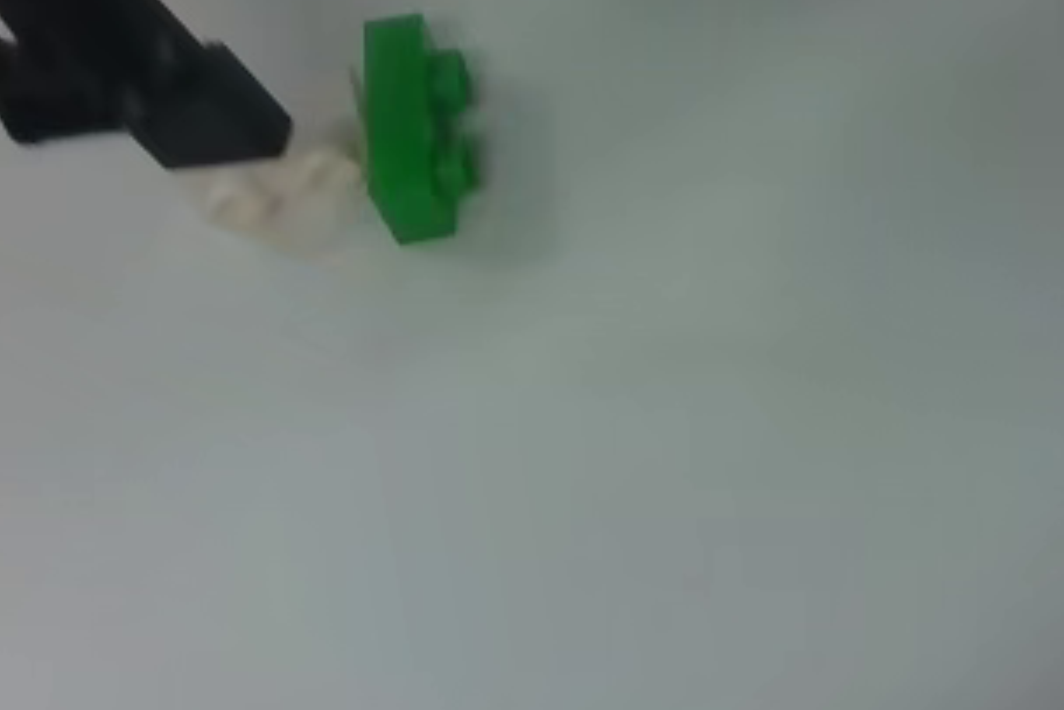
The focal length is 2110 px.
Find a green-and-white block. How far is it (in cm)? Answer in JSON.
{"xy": [386, 155], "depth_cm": 31.3}
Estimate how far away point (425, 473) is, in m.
0.31
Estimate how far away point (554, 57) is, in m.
0.33
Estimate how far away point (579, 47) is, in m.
0.33
